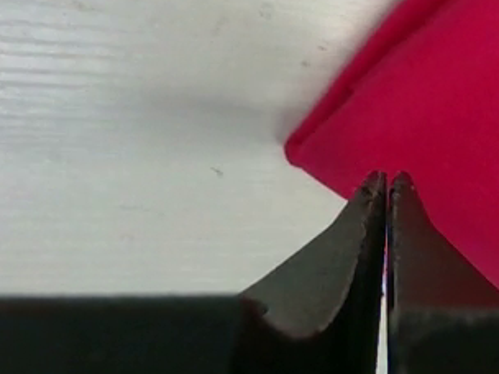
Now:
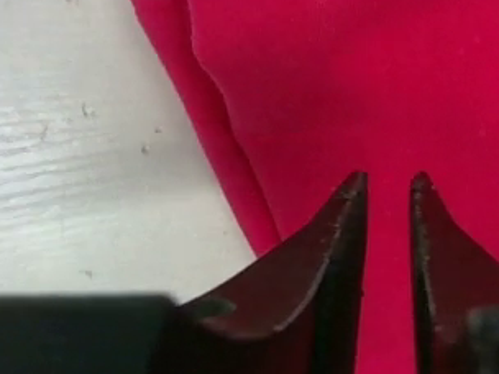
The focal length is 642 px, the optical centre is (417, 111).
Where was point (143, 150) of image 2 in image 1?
[305, 64]
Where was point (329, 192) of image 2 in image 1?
moved
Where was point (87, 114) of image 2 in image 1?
[264, 15]
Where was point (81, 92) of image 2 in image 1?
out of view
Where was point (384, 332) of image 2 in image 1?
hidden
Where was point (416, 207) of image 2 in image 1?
on the gripper
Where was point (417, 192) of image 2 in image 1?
on the gripper
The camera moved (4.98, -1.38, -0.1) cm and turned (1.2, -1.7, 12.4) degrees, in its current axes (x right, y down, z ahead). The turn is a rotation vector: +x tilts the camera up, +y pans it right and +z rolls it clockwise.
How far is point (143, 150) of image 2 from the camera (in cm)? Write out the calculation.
In image 1: (305, 64)
Lens distortion: small
Corrected for the turn = (305, 64) rotated by (-1.2, 1.7, -12.4) degrees = (319, 101)
Parallax in x = 319 - 143 = 176 px
Pixels from centre = 319 - 417 = -98 px
Depth = (focal length * move right - pixels from centre * move ahead) / parallax = (642 * 4.98 - (-98) * (-0.1)) / 176 = (3197.16 - 9.8) / 176 = 3187.36 / 176 = 18.1 cm
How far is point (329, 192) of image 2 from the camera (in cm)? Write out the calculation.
In image 1: it moved, so can't triangulate
Depth: about 18.1 cm
